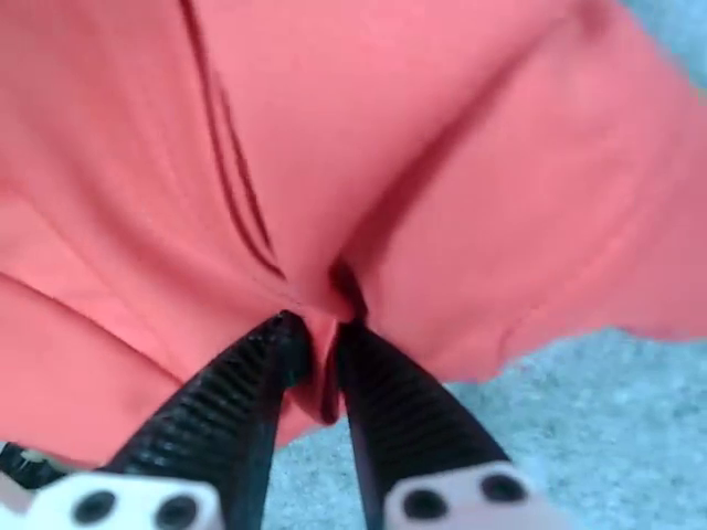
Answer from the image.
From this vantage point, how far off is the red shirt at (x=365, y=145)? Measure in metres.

0.108 metres

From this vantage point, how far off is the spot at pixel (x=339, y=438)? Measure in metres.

0.135 metres

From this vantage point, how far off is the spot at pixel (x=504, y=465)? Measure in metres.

0.080 metres

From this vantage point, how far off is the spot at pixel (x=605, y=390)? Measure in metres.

0.109 metres

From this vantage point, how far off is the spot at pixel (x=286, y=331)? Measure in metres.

0.120 metres

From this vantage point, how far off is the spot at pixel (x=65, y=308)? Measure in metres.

0.143 metres

